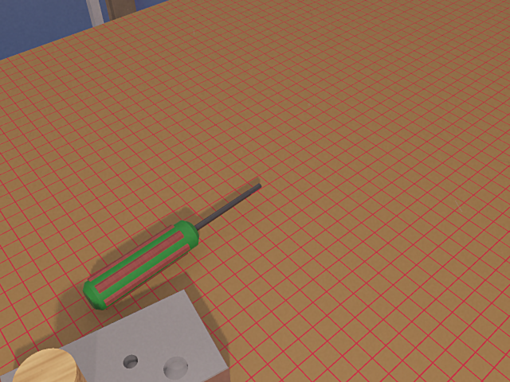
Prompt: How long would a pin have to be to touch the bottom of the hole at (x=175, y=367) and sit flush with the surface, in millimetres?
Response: 6

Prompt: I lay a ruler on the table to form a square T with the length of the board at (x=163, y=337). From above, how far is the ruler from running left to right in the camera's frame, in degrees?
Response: 60

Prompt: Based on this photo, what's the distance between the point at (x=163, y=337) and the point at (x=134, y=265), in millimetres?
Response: 47

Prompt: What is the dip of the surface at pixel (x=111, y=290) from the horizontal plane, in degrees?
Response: 52

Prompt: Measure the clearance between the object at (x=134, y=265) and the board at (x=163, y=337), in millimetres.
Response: 15

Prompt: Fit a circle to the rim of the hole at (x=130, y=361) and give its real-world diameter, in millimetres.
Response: 7

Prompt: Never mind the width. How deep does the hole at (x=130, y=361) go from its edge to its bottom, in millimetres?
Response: 7

